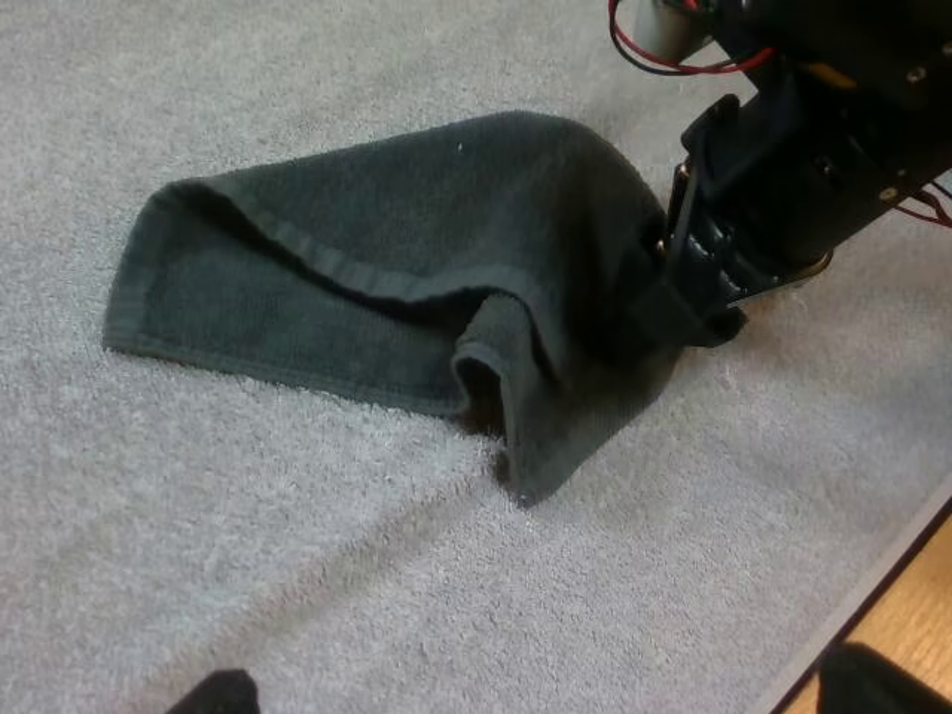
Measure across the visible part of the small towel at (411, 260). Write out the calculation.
Physical size: about 21.1 cm
Endpoints: (193, 178), (674, 360)
Size in pixels = sqrt((674 - 193)^2 + (360 - 178)^2) = 514 px
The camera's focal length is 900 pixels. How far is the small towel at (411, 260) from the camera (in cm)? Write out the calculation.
Distance = focal length * physical size / size in pixels = 900 * 21.1 / 514 = 36.9 cm
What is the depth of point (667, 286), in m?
0.324
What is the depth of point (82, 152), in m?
0.381
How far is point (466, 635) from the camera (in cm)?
32.5
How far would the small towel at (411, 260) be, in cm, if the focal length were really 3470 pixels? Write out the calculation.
Distance = focal length * physical size / size in pixels = 3470 * 21.1 / 514 = 142.4 cm
